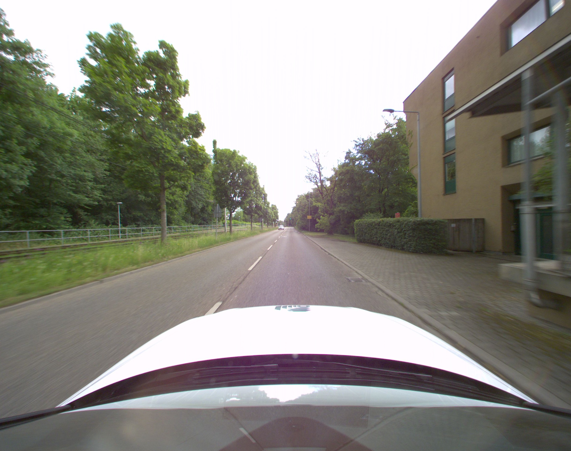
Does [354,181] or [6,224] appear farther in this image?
[354,181]

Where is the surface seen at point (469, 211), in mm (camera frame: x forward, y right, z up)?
(12892, 10868, 730)

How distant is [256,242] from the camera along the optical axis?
63.3 ft

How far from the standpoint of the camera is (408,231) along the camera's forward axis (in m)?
11.2

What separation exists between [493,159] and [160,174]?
1732 cm

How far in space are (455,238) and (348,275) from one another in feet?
29.7

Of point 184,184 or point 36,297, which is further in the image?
point 184,184

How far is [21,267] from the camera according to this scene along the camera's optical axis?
5138 millimetres

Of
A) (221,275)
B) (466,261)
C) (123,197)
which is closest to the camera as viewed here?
(221,275)

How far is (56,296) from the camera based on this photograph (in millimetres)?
4561

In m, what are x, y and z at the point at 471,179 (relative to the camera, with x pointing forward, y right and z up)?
(12.71, 10.82, 2.60)

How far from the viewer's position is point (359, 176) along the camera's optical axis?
23.4 m

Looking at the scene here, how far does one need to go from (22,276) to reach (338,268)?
27.3 feet

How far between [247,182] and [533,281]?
20732mm

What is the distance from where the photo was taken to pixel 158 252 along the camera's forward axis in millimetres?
10045

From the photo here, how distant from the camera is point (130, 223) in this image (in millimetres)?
27787

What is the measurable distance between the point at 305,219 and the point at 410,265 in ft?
129

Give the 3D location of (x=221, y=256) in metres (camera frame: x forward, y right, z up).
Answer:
(10.59, -3.40, -1.57)

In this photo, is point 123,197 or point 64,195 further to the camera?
point 123,197

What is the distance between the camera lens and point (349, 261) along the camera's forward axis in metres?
8.63

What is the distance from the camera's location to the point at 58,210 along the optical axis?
22.5 metres

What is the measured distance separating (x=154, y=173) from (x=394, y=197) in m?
19.1

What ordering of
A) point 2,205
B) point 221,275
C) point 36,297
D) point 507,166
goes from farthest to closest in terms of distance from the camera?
1. point 2,205
2. point 507,166
3. point 221,275
4. point 36,297
